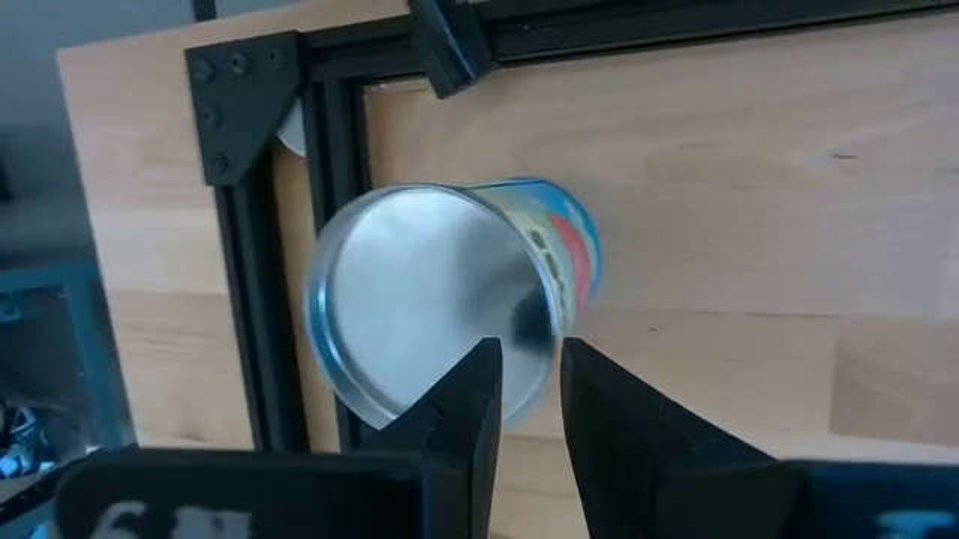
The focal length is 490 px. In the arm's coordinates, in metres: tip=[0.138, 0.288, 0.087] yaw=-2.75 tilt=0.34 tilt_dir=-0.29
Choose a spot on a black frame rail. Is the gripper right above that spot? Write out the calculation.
Black frame rail: at (444, 44)
Going straight down, the gripper lands at: (535, 346)
Gap right in the image ~ -0.045 m
Gap up in the image ~ 0.093 m
Image right, in the arm's axes = (cos(yaw), sin(yaw)) = (cos(-2.75), sin(-2.75)) = (-0.924, -0.382)
Image up, in the arm's axes = (-sin(yaw), cos(yaw)) = (0.382, -0.924)
Move = gap right * image right + gap up * image up = -0.045 * (-0.924, -0.382) + 0.093 * (0.382, -0.924) = (0.077, -0.069) m
New position = tip + move = (0.138, 0.288) + (0.077, -0.069) = (0.215, 0.219) m
Length of the move = sqrt(0.077**2 + (-0.069)**2) = 0.103 m
Lined up (within 0.02 m)? 0.103 >= 0.02, so no
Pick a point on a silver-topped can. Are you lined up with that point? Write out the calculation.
Silver-topped can: at (451, 264)
Going straight down, the gripper lands at: (535, 346)
Gap right in the image ~ -0.021 m
Gap up in the image ~ 0.020 m
Image right, in the arm's axes = (cos(yaw), sin(yaw)) = (cos(-2.75), sin(-2.75)) = (-0.924, -0.382)
Image up, in the arm's axes = (-sin(yaw), cos(yaw)) = (0.382, -0.924)
Move = gap right * image right + gap up * image up = -0.021 * (-0.924, -0.382) + 0.020 * (0.382, -0.924) = (0.027, -0.010) m
New position = tip + move = (0.138, 0.288) + (0.027, -0.010) = (0.165, 0.278) m
Length of the move = sqrt(0.027**2 + (-0.010)**2) = 0.029 m
Lined up (within 0.02 m)? 0.029 >= 0.02, so no
